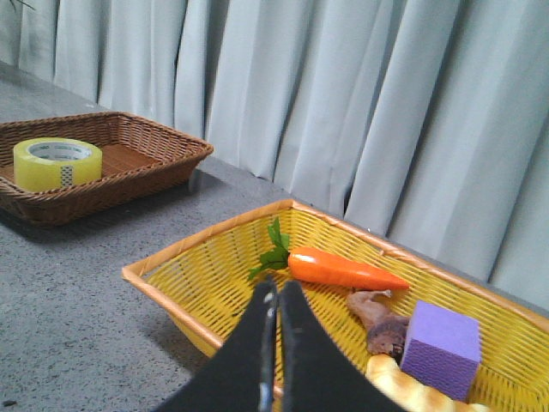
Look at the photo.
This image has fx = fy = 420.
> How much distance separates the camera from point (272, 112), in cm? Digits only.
77.4
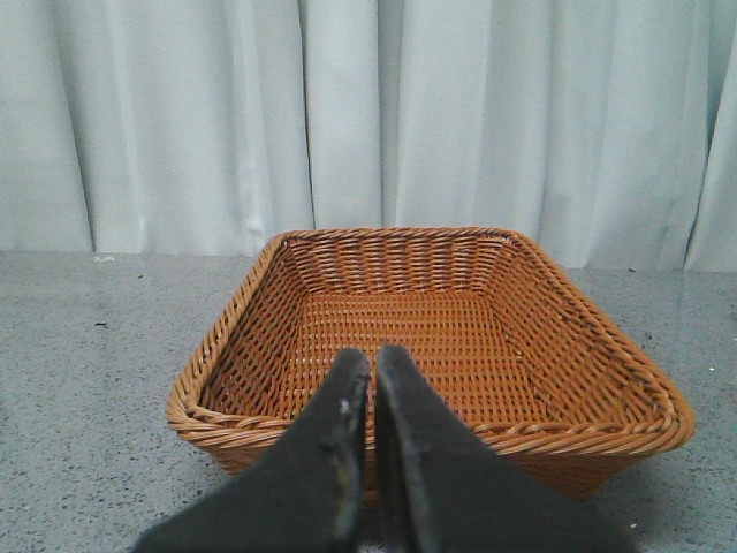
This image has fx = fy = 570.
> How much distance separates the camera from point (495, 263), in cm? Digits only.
53.8
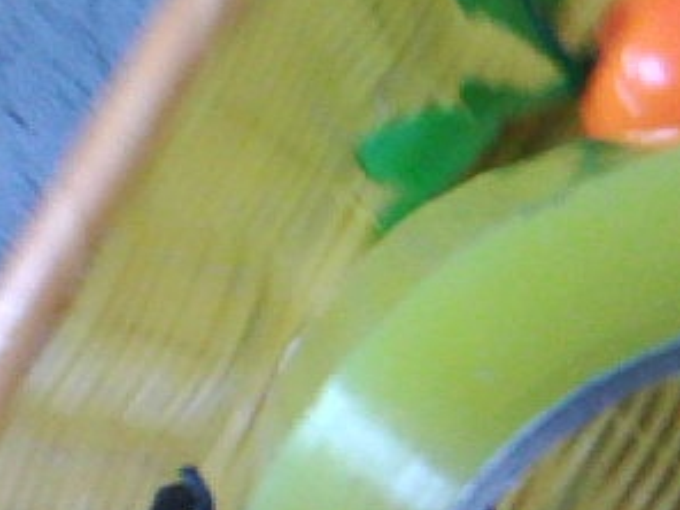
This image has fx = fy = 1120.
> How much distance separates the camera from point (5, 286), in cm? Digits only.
19.0
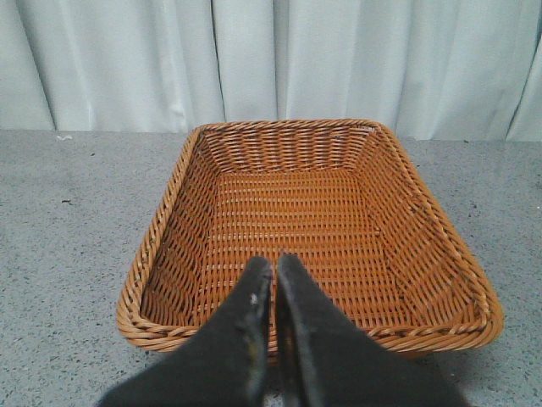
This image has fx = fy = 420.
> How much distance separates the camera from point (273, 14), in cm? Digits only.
57.2
